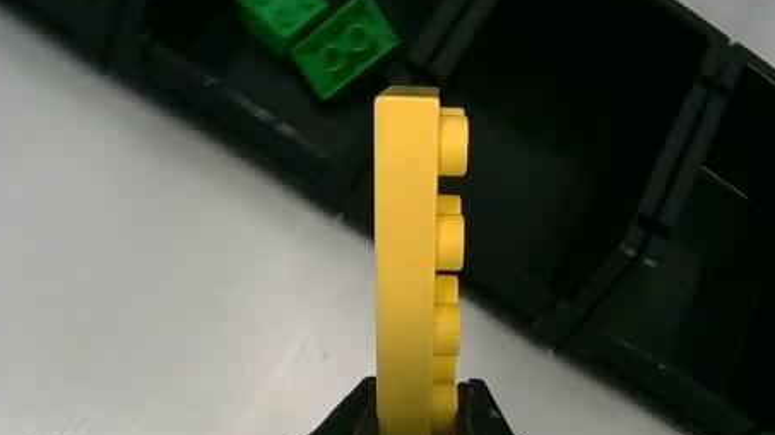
the green brick seen at x=353, y=41 estimated length:
4.9 cm
object width the green brick seen at x=353, y=41:
3.1 cm
the yellow lego seen at x=421, y=137 depth estimate:
10.2 cm
